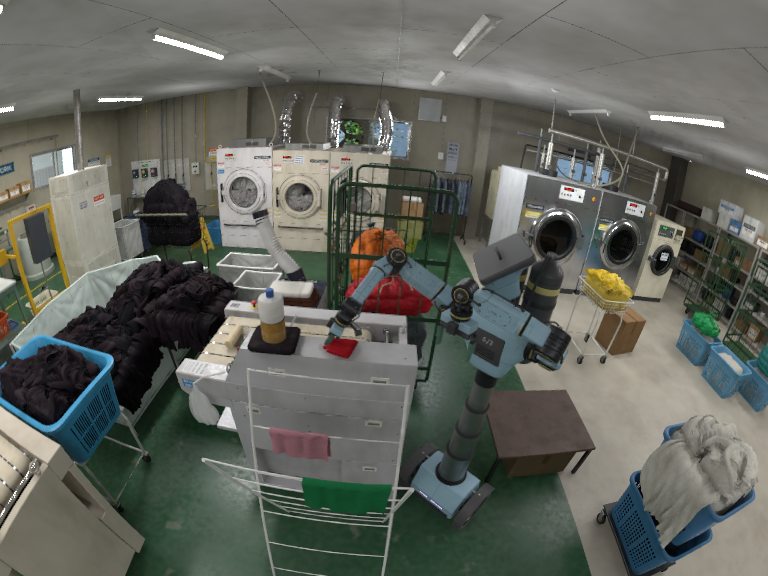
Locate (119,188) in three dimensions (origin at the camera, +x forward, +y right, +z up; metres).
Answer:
(6.872, -7.166, 2.696)

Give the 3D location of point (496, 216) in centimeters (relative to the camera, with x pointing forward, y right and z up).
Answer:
(562.8, 198.6, 126.2)

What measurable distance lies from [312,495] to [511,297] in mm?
941

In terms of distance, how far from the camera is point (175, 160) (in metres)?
6.66

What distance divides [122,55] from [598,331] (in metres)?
6.47

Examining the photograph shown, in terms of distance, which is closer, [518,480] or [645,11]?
[645,11]

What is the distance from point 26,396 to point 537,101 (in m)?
7.27

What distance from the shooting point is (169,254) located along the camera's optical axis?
5.32m

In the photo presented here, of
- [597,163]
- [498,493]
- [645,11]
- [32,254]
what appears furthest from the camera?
[597,163]

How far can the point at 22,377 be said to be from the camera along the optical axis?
111.8 centimetres

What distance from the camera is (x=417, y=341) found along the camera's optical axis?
2748mm

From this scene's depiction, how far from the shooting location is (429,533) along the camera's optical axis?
1716 millimetres

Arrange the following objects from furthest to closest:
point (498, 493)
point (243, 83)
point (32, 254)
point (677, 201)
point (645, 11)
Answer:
point (677, 201)
point (243, 83)
point (32, 254)
point (498, 493)
point (645, 11)

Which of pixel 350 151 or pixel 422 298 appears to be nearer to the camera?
pixel 422 298

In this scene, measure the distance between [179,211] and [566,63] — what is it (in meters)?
4.79

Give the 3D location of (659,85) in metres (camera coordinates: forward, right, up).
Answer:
(1.941, 2.521, 1.853)

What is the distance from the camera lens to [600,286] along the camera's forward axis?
314.7 centimetres

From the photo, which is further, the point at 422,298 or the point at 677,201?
the point at 677,201

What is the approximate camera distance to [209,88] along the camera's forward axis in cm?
550.5

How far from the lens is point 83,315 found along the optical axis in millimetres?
2217

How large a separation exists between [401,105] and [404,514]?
6.83m

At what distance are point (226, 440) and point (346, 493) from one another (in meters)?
1.90

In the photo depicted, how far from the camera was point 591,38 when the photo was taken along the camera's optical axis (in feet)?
5.25
